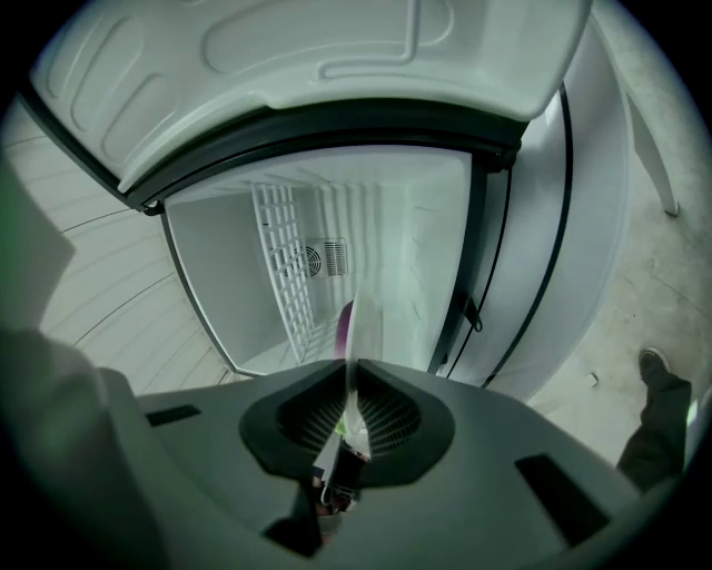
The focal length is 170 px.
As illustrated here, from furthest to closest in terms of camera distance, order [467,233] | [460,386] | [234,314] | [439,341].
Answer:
1. [234,314]
2. [439,341]
3. [467,233]
4. [460,386]

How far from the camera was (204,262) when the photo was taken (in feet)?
0.785

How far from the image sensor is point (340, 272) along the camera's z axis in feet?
1.351

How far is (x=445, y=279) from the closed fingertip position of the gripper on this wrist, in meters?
0.163

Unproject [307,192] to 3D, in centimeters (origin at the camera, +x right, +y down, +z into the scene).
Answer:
(-10.1, -19.1, 32.5)

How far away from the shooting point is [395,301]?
0.438 m

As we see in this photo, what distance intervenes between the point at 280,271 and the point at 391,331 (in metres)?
0.287

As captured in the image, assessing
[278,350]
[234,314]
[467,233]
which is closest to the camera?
[467,233]

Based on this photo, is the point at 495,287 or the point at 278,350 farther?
the point at 278,350

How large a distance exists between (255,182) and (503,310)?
1.128ft

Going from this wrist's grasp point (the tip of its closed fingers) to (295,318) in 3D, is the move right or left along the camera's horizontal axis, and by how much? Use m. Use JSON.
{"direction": "left", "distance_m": 0.111}

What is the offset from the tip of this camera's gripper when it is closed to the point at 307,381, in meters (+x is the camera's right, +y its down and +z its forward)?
(-0.017, -0.003, -0.032)

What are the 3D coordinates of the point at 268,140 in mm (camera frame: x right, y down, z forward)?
(-63, -104, 94)

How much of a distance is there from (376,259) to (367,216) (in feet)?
0.338

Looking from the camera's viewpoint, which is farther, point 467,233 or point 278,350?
point 278,350

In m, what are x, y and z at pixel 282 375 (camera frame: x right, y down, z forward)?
(-0.038, 0.049, 0.076)

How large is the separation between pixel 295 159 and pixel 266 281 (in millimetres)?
343

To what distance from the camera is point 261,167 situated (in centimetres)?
14.1

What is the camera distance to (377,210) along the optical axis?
0.341 metres

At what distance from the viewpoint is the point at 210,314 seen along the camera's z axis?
25.7 centimetres

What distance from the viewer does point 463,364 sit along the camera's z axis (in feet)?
0.741

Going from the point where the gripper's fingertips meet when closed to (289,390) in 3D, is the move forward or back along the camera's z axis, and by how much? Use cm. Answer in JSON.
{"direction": "back", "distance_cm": 4.2}

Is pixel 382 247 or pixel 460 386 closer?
pixel 460 386

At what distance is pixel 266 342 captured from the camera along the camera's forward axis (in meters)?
0.381

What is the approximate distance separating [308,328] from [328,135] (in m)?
0.378

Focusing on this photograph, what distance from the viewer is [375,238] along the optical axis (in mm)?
371

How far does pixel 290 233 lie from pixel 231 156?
19.8 centimetres
